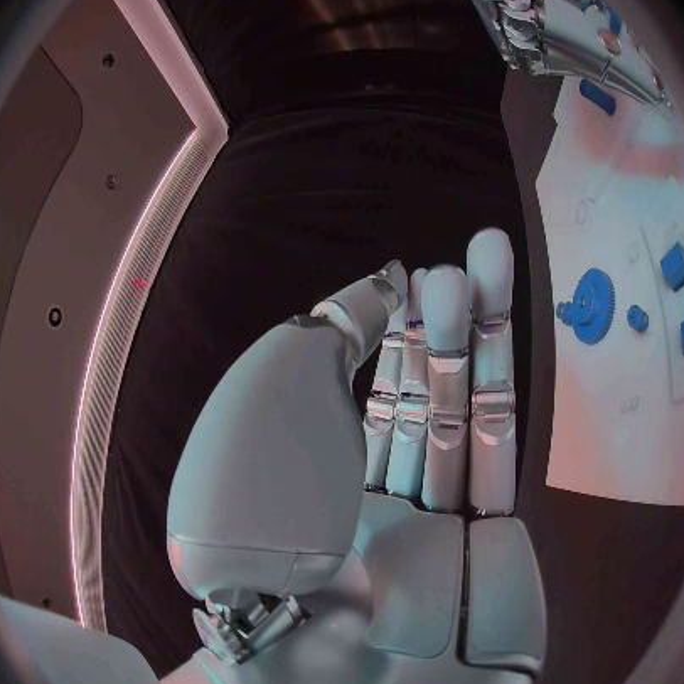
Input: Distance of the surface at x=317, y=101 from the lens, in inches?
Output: 42.7in or so.
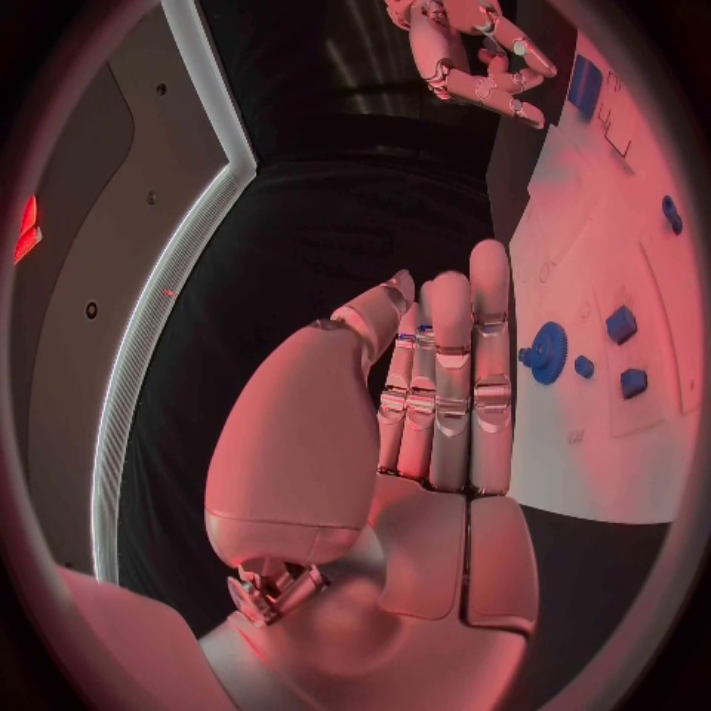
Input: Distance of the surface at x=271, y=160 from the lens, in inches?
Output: 52.1in or so.
